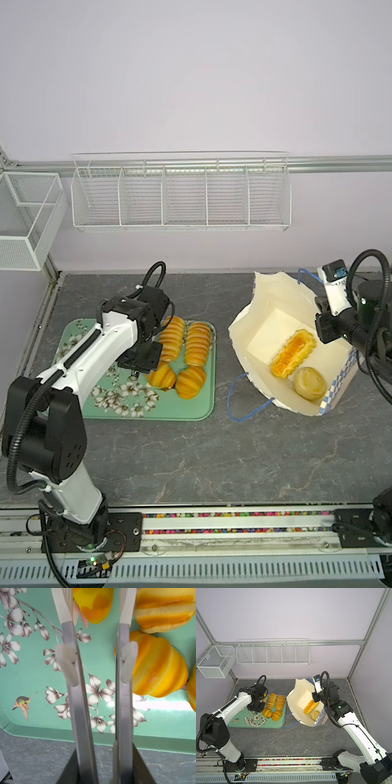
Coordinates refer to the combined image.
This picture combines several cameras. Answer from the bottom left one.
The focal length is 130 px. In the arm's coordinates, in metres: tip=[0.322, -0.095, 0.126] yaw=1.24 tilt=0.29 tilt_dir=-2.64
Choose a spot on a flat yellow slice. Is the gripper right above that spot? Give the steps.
Flat yellow slice: pixel (95, 604)
Going straight down, the gripper lands at: (116, 692)
Gap right in the image ≈ -0.022 m
Gap up in the image ≈ 0.108 m
Image right, in the arm's axes = (cos(yaw), sin(yaw)) = (cos(1.24), sin(1.24)) = (0.325, 0.946)
Image up, in the arm's axes = (-sin(yaw), cos(yaw)) = (-0.946, 0.325)
Move = gap right · image right + gap up · image up = -0.022 · (0.325, 0.946) + 0.108 · (-0.946, 0.325) = (-0.109, 0.014) m
New position = tip + move = (0.322, -0.095) + (-0.109, 0.014) = (0.213, -0.081) m
Length of the move = √((-0.109)² + 0.014²) = 0.110 m
Lined up (within 0.02 m)? 0.110 ≥ 0.02, so no
